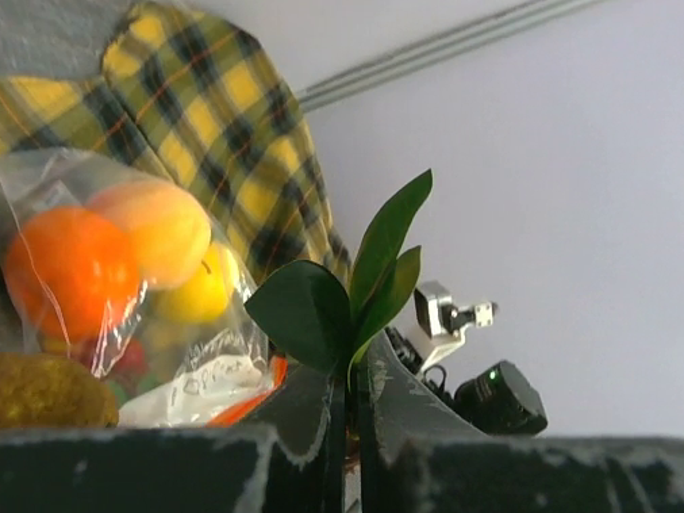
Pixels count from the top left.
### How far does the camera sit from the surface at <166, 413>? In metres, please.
0.318 metres

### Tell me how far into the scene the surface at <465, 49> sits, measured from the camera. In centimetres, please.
94.9 centimetres

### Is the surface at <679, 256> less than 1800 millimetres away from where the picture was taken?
Yep

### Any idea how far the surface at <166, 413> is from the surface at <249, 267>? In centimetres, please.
38.8 centimetres

